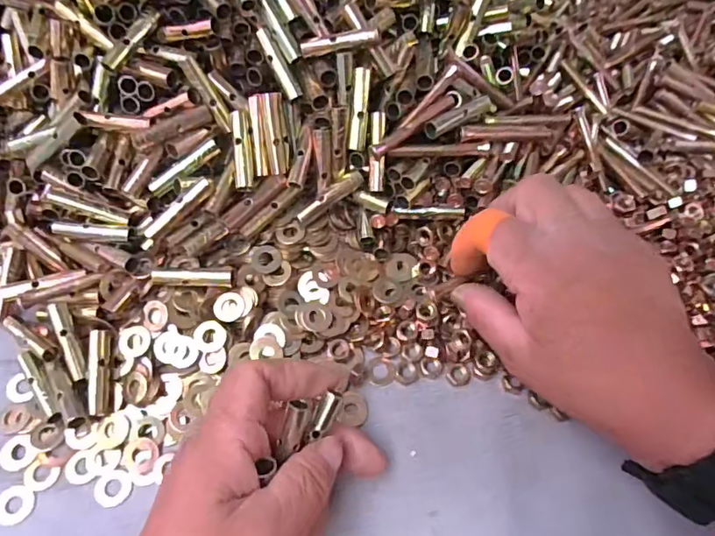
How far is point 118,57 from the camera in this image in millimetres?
279

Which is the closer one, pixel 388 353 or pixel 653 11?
pixel 388 353

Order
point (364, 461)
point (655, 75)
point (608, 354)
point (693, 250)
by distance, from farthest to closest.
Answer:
point (655, 75), point (693, 250), point (364, 461), point (608, 354)

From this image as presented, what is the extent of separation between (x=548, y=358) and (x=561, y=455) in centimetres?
6.5

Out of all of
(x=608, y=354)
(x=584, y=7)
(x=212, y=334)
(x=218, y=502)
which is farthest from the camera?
(x=584, y=7)

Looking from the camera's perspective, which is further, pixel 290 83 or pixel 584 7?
pixel 584 7

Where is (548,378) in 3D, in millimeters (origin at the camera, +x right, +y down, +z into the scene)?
(86, 50, 233)

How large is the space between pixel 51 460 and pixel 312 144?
0.211m

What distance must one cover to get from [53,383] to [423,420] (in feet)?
0.628

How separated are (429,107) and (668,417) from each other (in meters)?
0.189

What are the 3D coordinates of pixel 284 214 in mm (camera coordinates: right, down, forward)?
(-42, -31, 299)

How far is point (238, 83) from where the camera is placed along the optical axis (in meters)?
0.295

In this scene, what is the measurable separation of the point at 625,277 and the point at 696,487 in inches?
3.48

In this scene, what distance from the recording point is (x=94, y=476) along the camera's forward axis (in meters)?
0.254

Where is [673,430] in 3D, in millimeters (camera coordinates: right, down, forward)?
(127, 65, 208)

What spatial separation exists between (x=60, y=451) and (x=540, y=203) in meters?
0.269

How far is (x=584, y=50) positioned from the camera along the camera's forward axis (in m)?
0.366

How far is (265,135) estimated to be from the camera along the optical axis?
0.287 m

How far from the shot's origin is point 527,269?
23.3 cm

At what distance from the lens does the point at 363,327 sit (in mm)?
289

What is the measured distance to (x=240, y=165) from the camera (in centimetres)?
28.2

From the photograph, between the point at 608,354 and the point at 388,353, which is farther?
the point at 388,353

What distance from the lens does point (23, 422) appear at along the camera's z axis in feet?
0.870
